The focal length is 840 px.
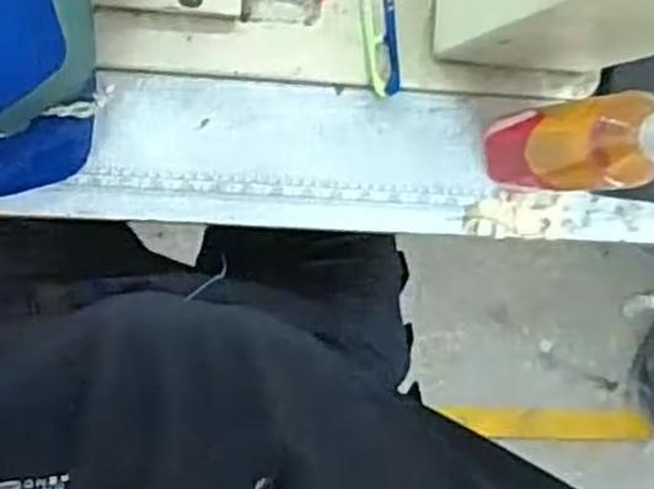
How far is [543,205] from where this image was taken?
78.0 cm

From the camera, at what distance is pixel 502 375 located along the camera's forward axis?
164.8 cm

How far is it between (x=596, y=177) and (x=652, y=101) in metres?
0.059

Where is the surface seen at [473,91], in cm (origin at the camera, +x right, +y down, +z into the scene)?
(11.7, -12.7, 75.3)

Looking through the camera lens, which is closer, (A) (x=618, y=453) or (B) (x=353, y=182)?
(B) (x=353, y=182)

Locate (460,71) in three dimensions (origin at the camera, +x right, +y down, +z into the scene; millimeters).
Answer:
(104, -141, 741)

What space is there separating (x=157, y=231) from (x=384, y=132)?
0.789m

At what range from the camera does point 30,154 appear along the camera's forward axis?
0.598 meters

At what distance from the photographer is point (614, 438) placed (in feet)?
5.510

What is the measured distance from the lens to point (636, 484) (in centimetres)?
169.3

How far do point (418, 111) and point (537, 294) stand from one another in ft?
3.284

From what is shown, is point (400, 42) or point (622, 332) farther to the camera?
point (622, 332)

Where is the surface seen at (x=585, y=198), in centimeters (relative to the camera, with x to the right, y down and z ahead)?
(21.7, -3.8, 79.3)

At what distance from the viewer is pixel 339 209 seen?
2.383 ft

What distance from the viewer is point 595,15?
0.735 m

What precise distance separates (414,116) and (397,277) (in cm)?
20.0

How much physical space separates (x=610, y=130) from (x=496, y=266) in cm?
102.1

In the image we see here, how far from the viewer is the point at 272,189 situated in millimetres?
700

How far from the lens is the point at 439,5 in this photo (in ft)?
2.386

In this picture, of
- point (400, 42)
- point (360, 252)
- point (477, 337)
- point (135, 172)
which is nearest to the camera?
point (135, 172)

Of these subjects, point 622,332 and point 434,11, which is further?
point 622,332

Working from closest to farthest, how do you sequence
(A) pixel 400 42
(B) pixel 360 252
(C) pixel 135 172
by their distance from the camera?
(C) pixel 135 172
(A) pixel 400 42
(B) pixel 360 252

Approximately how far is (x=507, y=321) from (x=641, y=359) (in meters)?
0.260
